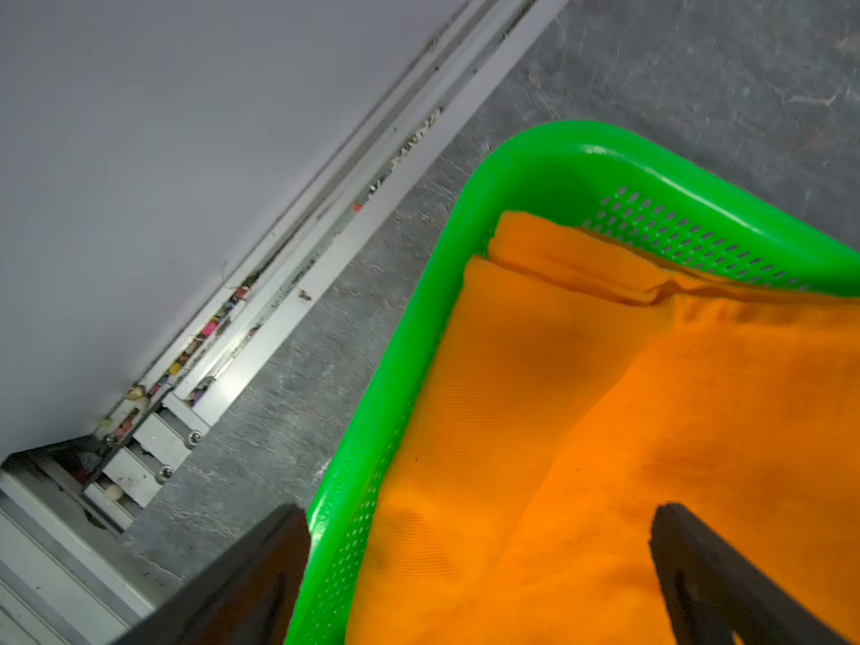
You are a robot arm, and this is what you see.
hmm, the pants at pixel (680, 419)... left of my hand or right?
right

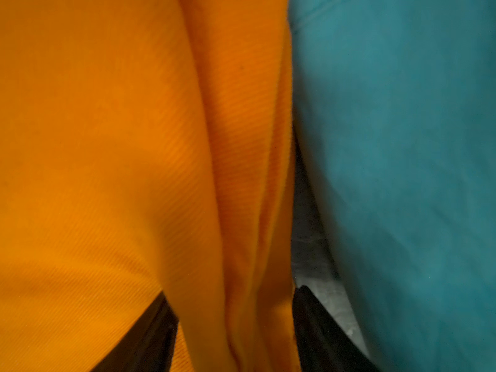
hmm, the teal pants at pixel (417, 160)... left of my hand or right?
right

